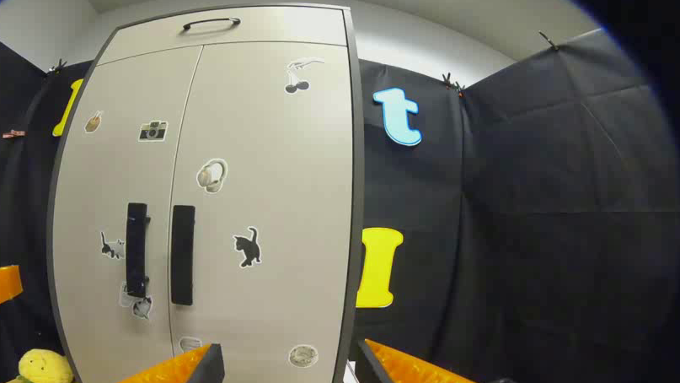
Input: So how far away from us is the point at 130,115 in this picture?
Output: I'd say 33 cm.
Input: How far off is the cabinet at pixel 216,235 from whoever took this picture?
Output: It's about 33 cm away.
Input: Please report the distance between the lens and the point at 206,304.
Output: I'd estimate 31 cm.
